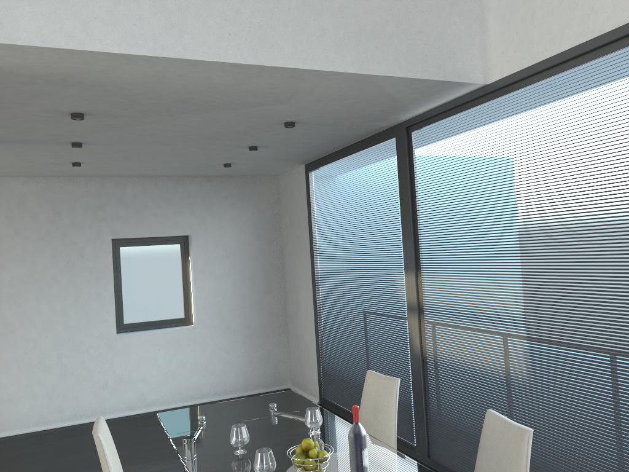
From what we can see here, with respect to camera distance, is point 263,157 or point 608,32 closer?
point 608,32

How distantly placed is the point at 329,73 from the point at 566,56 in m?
1.26

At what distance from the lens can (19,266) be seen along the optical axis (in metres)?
5.78

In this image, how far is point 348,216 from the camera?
5.25 meters

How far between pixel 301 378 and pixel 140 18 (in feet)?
16.0

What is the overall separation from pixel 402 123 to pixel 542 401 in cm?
228

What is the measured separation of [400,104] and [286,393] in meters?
2.17

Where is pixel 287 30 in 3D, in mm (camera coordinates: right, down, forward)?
(-143, -1096, 2906)

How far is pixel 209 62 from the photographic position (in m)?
2.75

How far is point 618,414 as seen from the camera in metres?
2.71

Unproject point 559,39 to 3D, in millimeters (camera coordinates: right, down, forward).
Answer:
(1318, -1060, 2932)

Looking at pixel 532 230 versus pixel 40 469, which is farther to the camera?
pixel 40 469

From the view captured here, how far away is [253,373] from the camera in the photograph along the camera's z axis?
6755 mm

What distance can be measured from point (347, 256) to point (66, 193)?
319 cm

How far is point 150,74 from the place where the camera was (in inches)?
113

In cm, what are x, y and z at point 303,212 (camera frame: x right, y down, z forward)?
(-12, -27, 627)

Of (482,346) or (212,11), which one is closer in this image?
(212,11)

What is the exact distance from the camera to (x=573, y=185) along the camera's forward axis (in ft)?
9.51

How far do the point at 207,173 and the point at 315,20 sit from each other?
369cm

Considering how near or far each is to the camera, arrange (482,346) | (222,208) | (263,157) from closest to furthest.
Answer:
(482,346) → (263,157) → (222,208)

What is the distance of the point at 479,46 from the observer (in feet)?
11.3

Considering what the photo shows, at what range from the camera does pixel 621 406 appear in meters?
2.70

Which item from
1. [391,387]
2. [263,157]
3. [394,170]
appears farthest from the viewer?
[263,157]
